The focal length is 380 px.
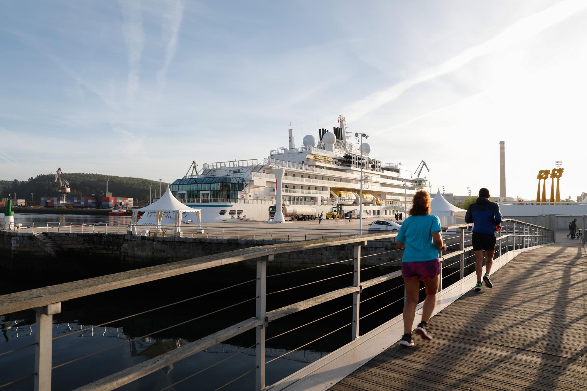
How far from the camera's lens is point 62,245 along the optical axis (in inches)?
983

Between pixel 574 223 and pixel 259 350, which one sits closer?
pixel 259 350

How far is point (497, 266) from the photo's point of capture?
10.7 metres

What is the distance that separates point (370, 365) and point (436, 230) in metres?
1.68

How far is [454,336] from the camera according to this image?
5.09 meters

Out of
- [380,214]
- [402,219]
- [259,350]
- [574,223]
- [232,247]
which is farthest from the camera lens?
[380,214]

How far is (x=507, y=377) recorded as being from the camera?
152 inches

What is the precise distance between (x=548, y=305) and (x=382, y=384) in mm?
4720

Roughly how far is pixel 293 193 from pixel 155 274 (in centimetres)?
4506

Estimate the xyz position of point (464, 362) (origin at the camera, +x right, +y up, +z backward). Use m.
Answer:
(1.89, -1.85, -4.23)

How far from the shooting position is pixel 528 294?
7.46m

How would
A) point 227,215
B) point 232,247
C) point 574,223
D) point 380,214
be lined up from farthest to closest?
point 380,214 > point 227,215 > point 574,223 > point 232,247

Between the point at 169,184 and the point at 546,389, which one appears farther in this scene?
the point at 169,184

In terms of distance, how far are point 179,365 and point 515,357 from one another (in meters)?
9.22

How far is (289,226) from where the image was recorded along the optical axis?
35000mm

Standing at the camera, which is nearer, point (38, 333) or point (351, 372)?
point (38, 333)

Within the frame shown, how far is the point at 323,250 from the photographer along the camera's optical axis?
19672 mm

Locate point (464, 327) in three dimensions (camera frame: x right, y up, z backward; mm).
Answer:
(2419, -1876, -5434)

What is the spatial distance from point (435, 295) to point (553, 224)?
26.7 m

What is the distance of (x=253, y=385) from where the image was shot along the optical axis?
10.1m

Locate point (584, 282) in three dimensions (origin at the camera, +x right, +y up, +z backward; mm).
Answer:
(6641, -1978, -8758)

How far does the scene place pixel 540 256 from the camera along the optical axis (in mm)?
13461

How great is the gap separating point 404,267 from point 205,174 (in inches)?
1737
